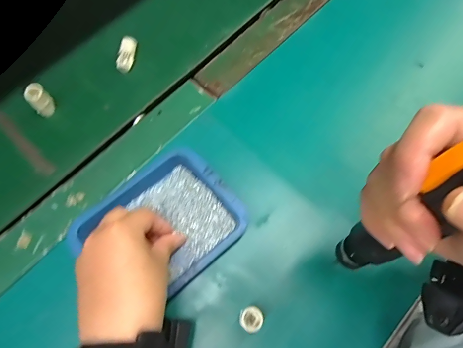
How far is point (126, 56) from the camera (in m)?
0.445
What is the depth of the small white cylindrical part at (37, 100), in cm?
41.4
